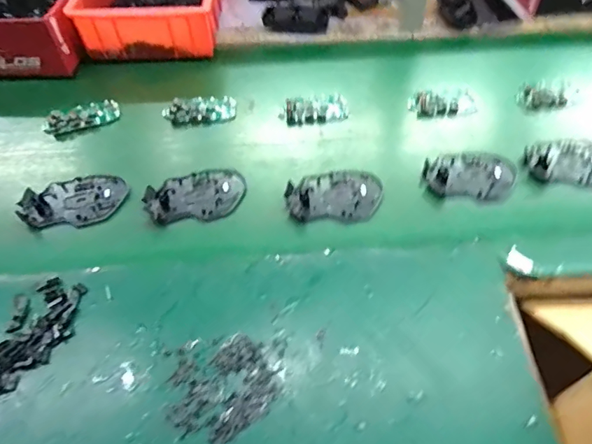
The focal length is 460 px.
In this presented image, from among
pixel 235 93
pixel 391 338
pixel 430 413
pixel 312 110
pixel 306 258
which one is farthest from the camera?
pixel 235 93

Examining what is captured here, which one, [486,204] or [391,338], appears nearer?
[391,338]

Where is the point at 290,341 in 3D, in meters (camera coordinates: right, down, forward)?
(-0.004, 0.116, 0.462)

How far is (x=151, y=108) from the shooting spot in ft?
2.228

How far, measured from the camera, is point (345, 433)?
1.367ft

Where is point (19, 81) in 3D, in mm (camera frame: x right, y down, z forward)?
(-422, -218, 739)

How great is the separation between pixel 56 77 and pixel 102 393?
50.9 centimetres

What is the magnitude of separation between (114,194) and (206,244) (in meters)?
0.140

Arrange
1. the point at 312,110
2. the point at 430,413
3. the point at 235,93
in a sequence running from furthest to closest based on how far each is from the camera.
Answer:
the point at 235,93 → the point at 312,110 → the point at 430,413

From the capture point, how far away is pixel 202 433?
421mm

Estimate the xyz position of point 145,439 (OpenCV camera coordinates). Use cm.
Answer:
(-12.8, 18.7, 42.5)

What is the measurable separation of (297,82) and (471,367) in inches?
20.07

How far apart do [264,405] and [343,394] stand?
0.072m

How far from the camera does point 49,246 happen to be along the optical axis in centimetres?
55.1

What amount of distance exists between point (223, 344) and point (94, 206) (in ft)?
0.802

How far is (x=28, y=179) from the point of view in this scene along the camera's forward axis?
61.5 cm

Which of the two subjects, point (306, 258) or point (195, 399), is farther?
point (306, 258)

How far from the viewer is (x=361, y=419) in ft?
1.389

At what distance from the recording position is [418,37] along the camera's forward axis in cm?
75.7

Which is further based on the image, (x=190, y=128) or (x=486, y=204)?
(x=190, y=128)

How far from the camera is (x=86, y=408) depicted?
0.445 m

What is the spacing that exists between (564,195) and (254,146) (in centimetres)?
40.8

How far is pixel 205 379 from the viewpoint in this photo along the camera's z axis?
44.5cm
